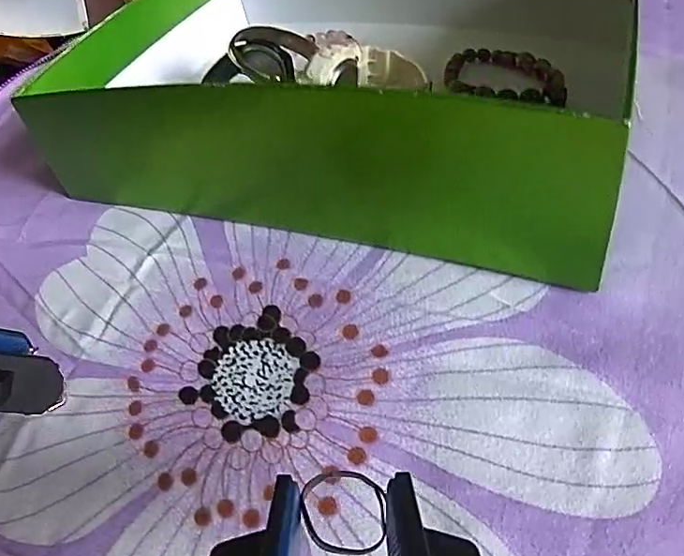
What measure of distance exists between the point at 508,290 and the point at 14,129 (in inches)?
15.42

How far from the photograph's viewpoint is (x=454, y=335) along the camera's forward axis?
196 millimetres

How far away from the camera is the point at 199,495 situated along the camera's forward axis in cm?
17.3

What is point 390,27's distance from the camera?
1.189ft

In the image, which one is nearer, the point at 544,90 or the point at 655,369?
the point at 655,369

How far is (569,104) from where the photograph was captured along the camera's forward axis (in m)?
0.27

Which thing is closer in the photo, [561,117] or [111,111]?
[561,117]

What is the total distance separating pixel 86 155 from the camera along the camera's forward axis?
26.2 centimetres

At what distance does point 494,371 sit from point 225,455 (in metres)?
0.09

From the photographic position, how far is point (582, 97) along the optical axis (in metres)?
0.27

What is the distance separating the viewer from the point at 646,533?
138mm

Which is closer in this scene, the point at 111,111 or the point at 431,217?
the point at 431,217

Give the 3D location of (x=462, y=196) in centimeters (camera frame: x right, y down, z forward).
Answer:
(4.0, -2.8, 18.9)

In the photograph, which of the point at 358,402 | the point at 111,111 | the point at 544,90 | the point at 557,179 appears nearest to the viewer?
the point at 557,179

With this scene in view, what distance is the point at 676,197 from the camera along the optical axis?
0.727ft

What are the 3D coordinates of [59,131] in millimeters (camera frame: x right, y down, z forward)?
(-138, -75, 255)

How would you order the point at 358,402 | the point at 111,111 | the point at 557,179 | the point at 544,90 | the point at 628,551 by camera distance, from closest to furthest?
the point at 628,551 → the point at 557,179 → the point at 358,402 → the point at 111,111 → the point at 544,90

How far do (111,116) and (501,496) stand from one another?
0.701 ft

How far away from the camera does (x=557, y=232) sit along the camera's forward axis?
0.18 metres

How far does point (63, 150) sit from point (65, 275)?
0.214 feet

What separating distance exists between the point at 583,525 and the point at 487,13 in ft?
1.00

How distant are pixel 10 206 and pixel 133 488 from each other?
22.6cm

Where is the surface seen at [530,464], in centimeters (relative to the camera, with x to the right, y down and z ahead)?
(5.7, 5.5, 16.1)
